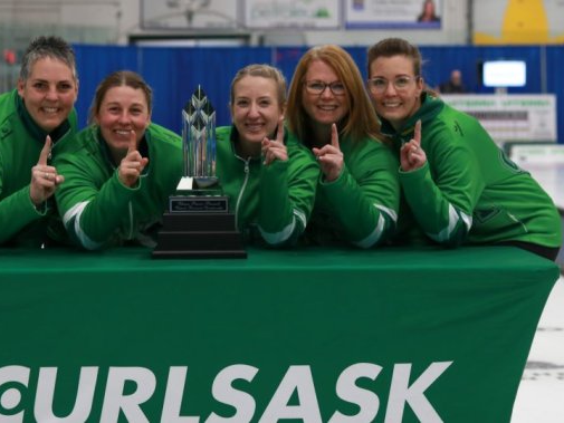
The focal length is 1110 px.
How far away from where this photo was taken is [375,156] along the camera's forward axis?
11.9ft

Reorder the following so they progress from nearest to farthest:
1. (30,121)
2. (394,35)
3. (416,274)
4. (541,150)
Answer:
(416,274) < (30,121) < (541,150) < (394,35)

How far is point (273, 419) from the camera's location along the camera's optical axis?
3.19 m

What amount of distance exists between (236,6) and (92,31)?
3591mm

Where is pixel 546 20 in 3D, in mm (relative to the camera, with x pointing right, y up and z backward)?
(6436, 4648, -27362)

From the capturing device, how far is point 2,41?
25.7 m

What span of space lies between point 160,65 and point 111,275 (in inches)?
852

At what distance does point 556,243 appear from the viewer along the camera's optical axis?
3.89 meters

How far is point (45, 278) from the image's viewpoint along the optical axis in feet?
10.0

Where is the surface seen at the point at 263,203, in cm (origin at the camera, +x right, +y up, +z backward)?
(-6, 2, -340)

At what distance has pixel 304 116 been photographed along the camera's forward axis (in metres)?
3.78

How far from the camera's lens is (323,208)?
3.68 meters

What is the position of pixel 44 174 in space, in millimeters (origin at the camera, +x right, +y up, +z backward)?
(-705, 109, -3272)

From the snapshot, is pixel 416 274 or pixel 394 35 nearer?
pixel 416 274

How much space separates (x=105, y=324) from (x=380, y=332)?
2.56ft

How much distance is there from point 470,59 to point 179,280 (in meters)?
22.4

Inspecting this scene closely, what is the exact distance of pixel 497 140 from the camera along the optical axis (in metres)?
22.0

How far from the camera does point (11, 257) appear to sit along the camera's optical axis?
3.32 meters

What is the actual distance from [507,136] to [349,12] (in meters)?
6.17

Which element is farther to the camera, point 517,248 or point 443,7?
point 443,7

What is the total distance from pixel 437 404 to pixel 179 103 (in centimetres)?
2155

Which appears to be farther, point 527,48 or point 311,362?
point 527,48

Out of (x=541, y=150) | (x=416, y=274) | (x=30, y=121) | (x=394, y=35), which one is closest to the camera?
(x=416, y=274)
